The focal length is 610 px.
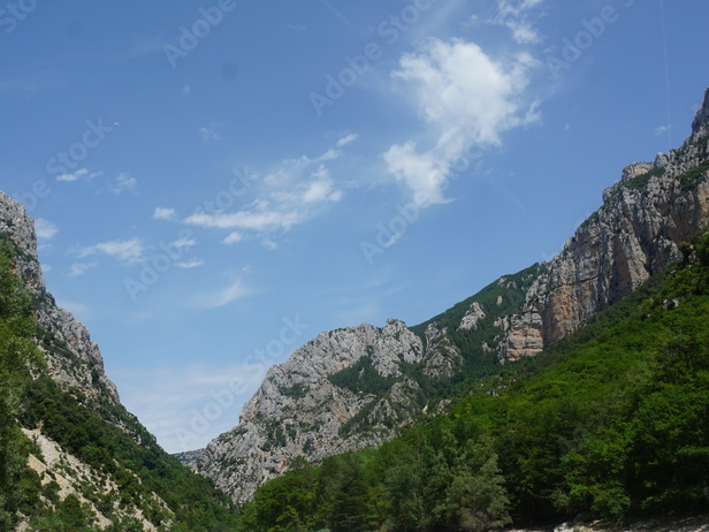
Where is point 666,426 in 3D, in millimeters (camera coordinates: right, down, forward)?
(22130, 11353, 46939)

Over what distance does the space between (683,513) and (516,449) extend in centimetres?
2305

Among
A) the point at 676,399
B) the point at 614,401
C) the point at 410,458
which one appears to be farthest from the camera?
the point at 410,458

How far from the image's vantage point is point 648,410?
166 feet

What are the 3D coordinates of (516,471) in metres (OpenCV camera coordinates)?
(16.61, 21.37, 67.44)

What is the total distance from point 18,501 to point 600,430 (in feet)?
172

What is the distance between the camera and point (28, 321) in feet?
90.4

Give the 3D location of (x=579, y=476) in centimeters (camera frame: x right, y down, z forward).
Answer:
(1950, 1832, 5716)

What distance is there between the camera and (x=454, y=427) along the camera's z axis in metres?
79.4

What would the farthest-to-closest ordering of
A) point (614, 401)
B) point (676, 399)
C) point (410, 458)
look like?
point (410, 458)
point (614, 401)
point (676, 399)

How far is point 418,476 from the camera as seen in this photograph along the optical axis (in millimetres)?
71717

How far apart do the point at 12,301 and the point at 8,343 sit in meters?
6.48

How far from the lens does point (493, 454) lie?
221ft

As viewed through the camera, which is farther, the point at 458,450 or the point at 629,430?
the point at 458,450

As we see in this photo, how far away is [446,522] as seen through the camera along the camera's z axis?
6485cm

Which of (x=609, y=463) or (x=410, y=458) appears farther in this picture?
(x=410, y=458)

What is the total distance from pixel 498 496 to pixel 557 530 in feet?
27.2

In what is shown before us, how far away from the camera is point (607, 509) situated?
50918 mm

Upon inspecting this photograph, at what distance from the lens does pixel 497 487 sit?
6279 cm

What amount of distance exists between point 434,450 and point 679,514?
100 ft

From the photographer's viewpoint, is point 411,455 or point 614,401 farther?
point 411,455

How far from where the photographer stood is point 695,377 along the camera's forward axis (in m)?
49.4

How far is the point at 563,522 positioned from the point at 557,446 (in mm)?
8451
